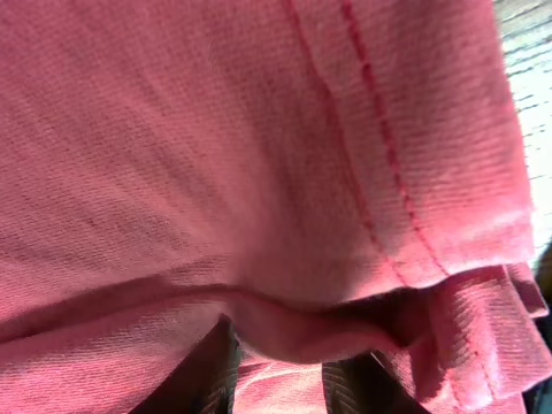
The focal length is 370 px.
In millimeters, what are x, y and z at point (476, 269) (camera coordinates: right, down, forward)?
(42, 13, 78)

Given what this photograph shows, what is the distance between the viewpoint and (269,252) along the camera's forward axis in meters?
0.087

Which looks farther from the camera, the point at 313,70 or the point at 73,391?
the point at 73,391

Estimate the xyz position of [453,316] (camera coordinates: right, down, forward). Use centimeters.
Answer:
(3.8, 2.3, 7.9)

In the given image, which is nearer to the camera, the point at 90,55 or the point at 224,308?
the point at 90,55

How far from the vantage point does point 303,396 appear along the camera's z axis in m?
0.128

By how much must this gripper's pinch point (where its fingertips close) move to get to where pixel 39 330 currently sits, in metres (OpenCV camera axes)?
(-0.069, 0.001, 0.013)

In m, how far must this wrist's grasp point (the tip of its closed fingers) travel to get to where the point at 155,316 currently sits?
0.033

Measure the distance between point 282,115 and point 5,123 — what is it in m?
0.055

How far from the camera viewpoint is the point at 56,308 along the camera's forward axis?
0.334 feet

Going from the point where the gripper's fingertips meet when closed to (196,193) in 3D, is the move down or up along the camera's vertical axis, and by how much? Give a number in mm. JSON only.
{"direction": "up", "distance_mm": 37}

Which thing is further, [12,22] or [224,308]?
[224,308]

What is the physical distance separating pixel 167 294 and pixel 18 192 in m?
0.042

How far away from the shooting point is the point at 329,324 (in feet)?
0.292

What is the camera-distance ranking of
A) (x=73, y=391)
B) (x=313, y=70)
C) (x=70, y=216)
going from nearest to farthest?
1. (x=313, y=70)
2. (x=70, y=216)
3. (x=73, y=391)

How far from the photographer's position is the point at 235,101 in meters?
0.069

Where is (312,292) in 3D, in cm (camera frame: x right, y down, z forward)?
(0.9, 2.0, 8.8)

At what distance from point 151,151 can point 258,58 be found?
2.9 cm

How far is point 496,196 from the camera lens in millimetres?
63

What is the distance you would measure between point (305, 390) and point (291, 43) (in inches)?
4.34

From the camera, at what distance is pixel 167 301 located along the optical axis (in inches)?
3.91

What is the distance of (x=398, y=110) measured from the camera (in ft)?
0.200

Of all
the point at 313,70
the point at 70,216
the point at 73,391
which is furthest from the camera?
the point at 73,391

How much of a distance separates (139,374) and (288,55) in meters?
0.098

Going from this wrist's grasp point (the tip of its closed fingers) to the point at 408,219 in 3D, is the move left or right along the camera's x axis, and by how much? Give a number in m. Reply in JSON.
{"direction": "right", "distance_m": 0.025}

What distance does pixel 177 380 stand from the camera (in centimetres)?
6.4

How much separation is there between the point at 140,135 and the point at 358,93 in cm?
4.2
